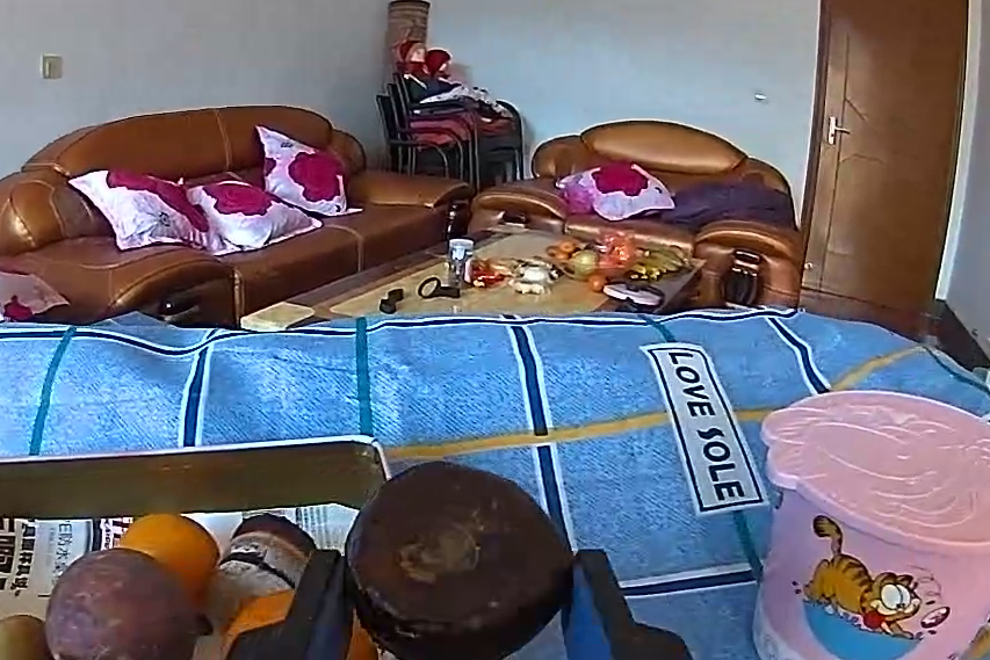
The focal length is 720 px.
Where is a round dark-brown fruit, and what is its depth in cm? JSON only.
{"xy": [462, 566], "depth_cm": 11.0}
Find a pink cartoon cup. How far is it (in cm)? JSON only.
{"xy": [897, 559], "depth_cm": 16.7}
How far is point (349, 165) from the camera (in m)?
3.472
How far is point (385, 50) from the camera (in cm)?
413.2
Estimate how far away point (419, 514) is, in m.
0.117
